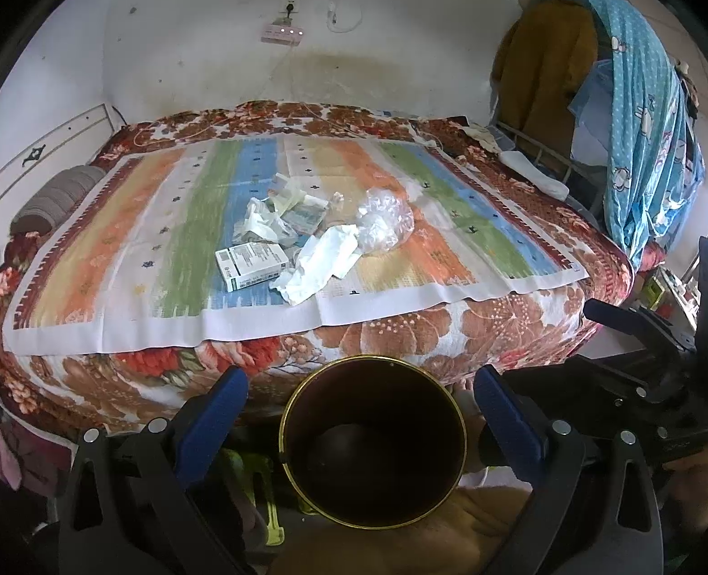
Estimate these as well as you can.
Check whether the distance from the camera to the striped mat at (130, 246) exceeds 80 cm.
No
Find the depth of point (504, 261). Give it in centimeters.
The camera is 52.5 cm from point (504, 261).
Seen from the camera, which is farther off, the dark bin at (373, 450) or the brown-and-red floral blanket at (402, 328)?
I think the dark bin.
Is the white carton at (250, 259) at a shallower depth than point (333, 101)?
Yes
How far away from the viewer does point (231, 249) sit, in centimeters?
I'd estimate 39.2 cm.
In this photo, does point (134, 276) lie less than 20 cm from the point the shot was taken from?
No
